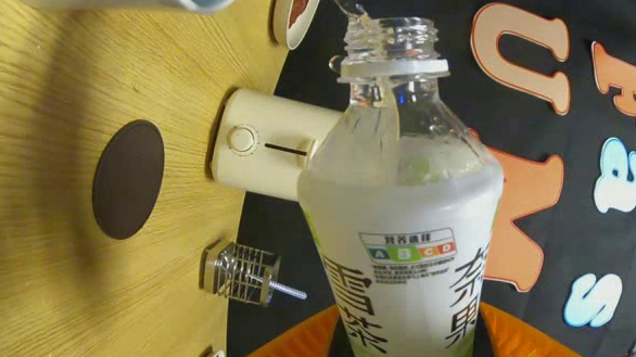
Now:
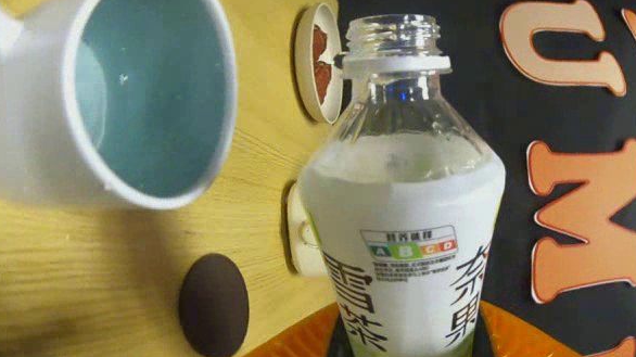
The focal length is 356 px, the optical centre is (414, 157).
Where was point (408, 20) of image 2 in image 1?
moved
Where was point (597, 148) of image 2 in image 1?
[523, 153]
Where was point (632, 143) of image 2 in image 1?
[556, 160]
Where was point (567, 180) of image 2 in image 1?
hidden
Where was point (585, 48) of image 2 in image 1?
[545, 62]
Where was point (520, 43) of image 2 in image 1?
[487, 39]
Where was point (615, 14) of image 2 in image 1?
[585, 43]
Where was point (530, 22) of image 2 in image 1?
[503, 23]
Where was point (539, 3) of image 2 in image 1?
[519, 10]
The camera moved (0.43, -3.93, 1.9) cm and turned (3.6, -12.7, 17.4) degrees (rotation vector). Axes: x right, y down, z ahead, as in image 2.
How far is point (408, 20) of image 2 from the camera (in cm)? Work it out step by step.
Same point in image 1: it moved, so can't triangulate
Depth ≈ 8.6 cm
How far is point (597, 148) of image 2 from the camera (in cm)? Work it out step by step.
Same point in image 1: (523, 153)
Lens distortion: too large to triangulate
Depth ≈ 66.2 cm
